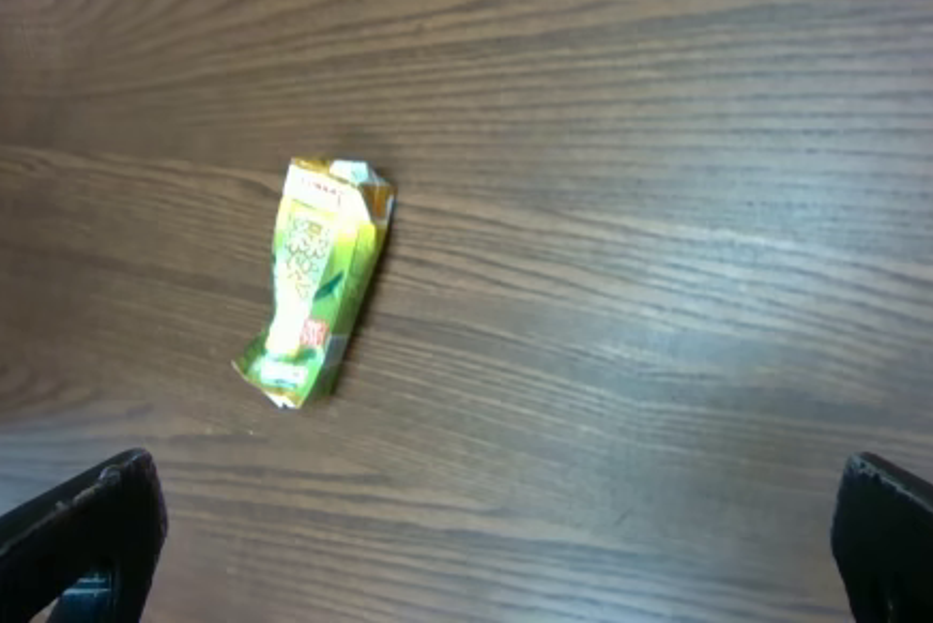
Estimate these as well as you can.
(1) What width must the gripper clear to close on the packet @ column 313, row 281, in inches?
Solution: 2.1 inches
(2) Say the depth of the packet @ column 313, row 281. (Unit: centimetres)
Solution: 37.8 centimetres
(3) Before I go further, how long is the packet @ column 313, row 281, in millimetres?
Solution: 141 millimetres
